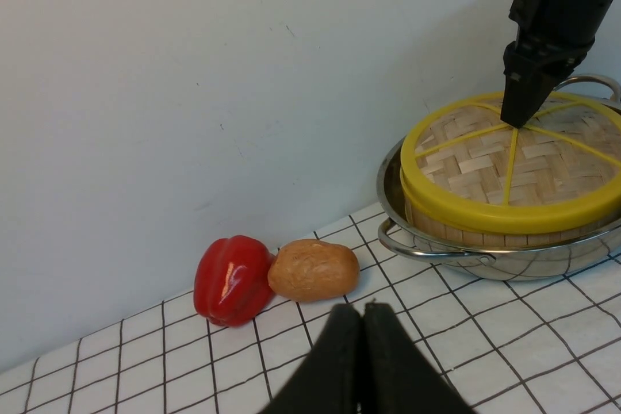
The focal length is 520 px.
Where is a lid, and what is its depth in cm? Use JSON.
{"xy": [545, 193], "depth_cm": 44.7}
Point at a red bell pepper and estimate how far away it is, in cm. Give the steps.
Pixel: (231, 295)
Endpoints: (234, 236), (234, 326)
Size in the image = 326 − 236 = 90 px
Actual size ≈ 9.1 cm
Depth = focal length × actual size / size in the image = 520 × 9.1 / 90 = 52.6 cm
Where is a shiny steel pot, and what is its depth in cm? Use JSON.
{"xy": [510, 263], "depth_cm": 45.3}
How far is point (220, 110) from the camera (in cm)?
52.8
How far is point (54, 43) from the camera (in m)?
0.45
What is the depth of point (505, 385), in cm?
40.3
